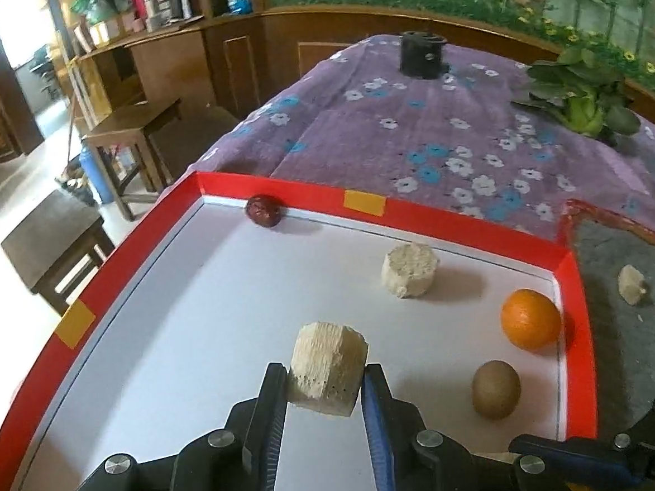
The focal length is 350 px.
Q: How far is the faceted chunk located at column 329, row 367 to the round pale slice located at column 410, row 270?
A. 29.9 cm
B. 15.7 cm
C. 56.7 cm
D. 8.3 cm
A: D
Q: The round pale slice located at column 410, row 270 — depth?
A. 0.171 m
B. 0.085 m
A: A
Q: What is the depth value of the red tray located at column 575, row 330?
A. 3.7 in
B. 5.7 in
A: B
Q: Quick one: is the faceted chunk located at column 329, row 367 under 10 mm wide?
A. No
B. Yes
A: A
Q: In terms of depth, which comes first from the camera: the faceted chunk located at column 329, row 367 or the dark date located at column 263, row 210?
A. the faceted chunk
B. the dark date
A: A
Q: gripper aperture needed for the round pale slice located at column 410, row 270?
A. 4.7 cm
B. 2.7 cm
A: B
